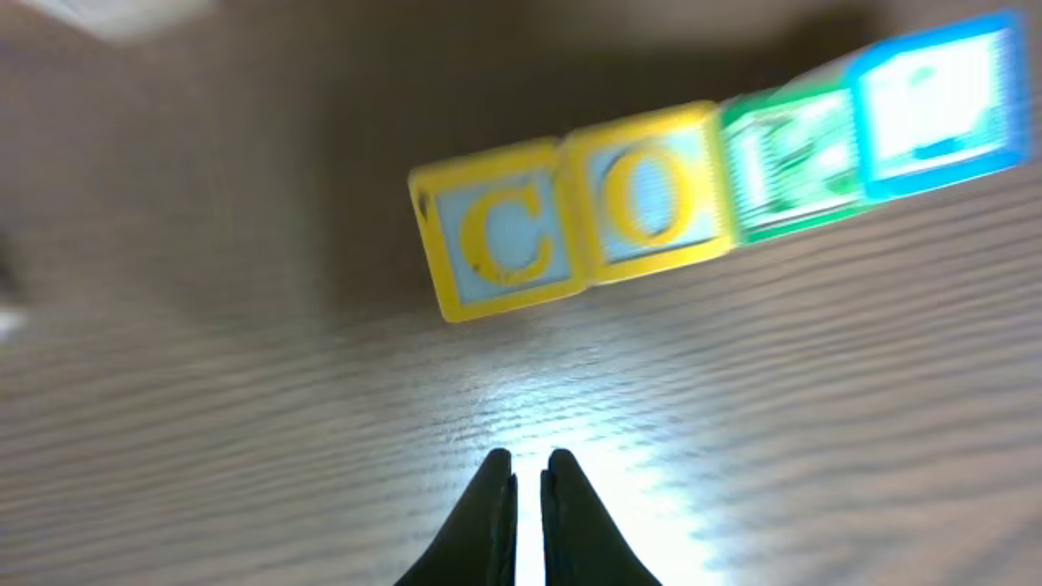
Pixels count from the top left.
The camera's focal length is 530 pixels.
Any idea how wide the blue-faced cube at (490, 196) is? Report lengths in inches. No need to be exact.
1 inch
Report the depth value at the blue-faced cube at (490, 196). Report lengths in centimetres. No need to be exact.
10 centimetres
